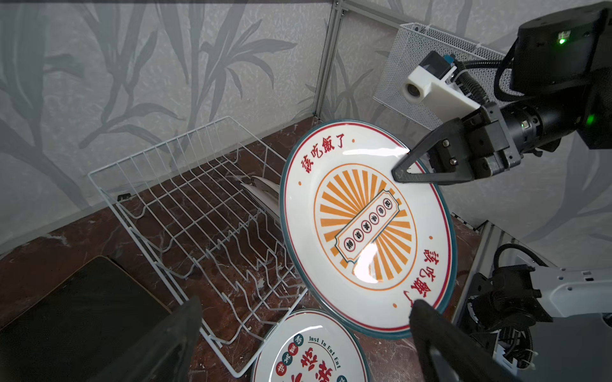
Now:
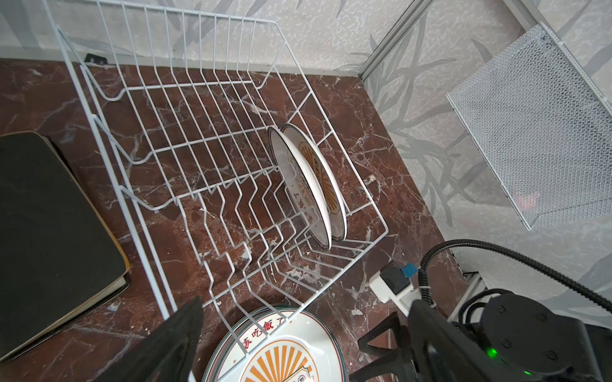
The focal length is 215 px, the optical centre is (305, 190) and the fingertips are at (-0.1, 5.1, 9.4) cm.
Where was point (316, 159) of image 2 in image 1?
[277, 192]
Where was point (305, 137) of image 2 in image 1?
[264, 182]
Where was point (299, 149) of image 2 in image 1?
[263, 191]
